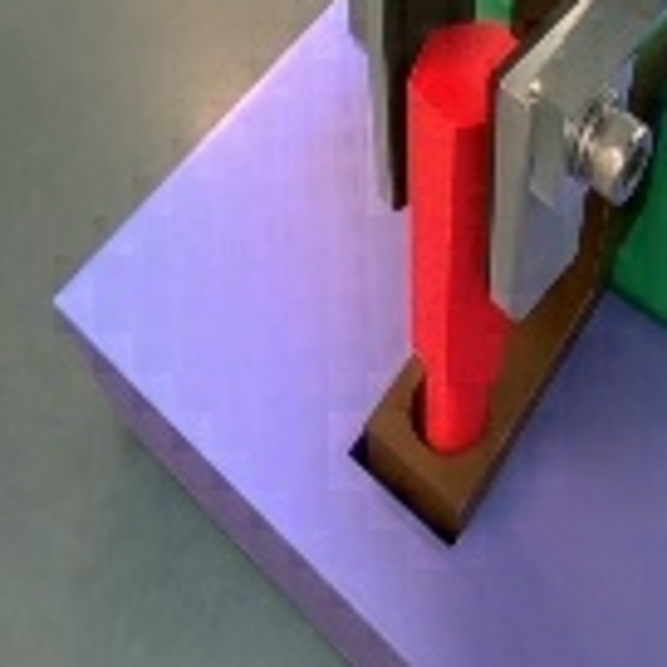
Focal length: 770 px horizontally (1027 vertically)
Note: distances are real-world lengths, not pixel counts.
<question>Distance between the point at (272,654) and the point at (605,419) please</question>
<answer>11 cm</answer>
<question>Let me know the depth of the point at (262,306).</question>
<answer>22 cm</answer>
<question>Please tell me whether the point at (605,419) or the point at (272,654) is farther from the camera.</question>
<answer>the point at (272,654)</answer>
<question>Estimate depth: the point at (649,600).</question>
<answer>17 cm</answer>
